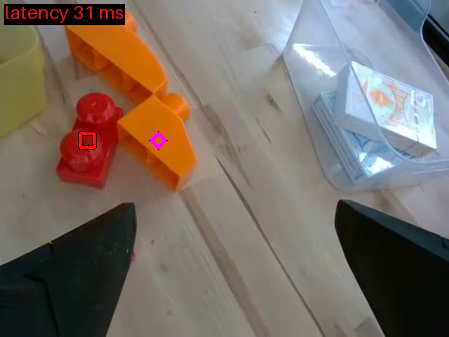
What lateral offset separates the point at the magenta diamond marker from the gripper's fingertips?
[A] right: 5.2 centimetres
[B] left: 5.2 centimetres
[B]
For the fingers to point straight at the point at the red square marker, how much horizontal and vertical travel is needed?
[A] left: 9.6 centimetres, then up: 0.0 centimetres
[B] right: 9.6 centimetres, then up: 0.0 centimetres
[A]
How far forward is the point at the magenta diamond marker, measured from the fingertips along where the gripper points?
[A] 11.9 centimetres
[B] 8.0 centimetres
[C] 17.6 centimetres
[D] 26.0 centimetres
[A]
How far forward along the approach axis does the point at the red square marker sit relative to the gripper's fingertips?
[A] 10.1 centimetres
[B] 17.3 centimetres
[A]
